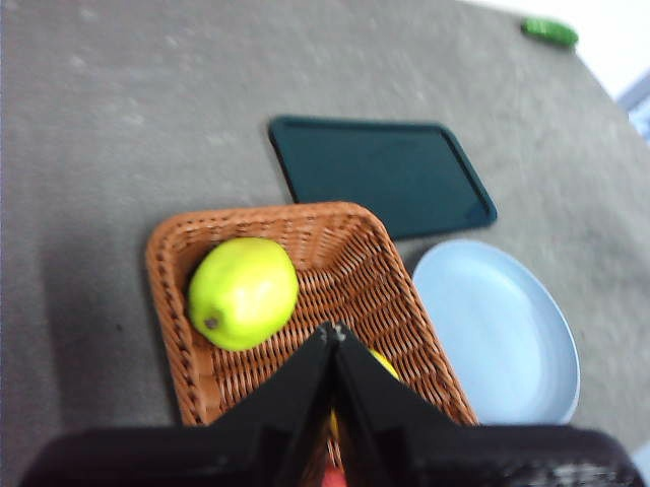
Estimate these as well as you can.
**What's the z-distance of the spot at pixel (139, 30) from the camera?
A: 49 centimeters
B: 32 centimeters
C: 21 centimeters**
A

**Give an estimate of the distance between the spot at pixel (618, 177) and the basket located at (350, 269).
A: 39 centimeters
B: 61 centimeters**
B

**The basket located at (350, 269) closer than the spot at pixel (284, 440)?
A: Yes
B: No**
B

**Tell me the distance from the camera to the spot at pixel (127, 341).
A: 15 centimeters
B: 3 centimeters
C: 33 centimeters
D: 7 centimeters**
C

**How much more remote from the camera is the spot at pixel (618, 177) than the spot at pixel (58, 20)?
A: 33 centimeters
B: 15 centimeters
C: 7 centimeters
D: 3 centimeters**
A

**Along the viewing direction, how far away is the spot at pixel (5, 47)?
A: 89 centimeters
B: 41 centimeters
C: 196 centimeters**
B

